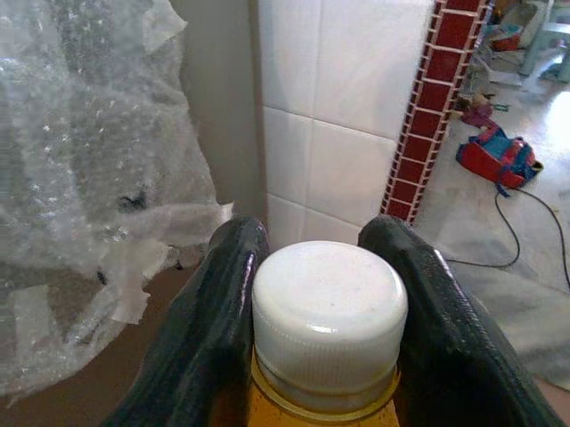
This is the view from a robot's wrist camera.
<question>Quick one: depth of the surface at (55, 138) (centimeters)? Number only.</question>
<answer>24.7</answer>
<question>Is the distance from the camera to the surface at (131, 246) greater than the distance to the white cap at (329, 311)? True or false?</question>
<answer>true</answer>
<question>is the surface at (452, 239) more distant from the lens than the surface at (74, 296)
True or false?</question>
<answer>true</answer>
<question>Which of the surface at (133, 57) and the surface at (201, 278) is at the greater distance from the camera?</question>
<answer>surface at (133, 57)</answer>
<question>I'm wondering how far the white cap at (329, 311) is from the surface at (131, 246). (in centimeters) Number only.</question>
<answer>30.2</answer>
<question>In the actual world, the surface at (133, 57) is how far from the surface at (74, 296) (centimeters)? Number only.</question>
<answer>21.7</answer>
<question>How far does the camera sit from the surface at (108, 124) (centimeters)? Number only.</question>
<answer>28.8</answer>
